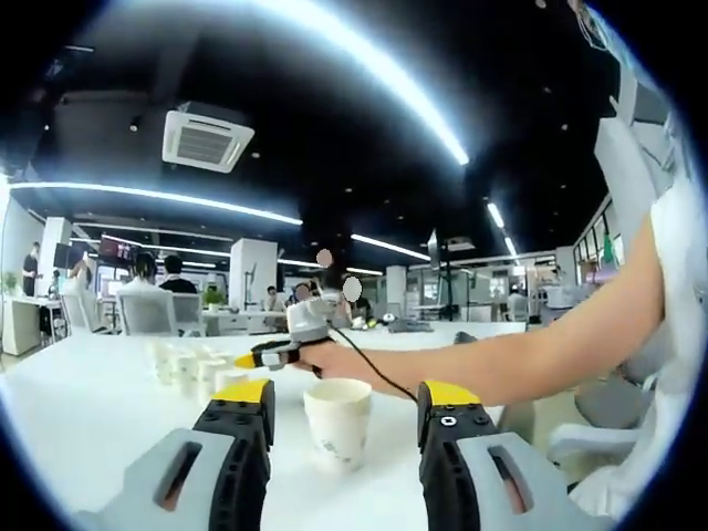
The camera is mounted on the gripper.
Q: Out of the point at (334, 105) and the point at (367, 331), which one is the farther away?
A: The point at (334, 105)
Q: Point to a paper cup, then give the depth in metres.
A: (339, 422), 0.19 meters
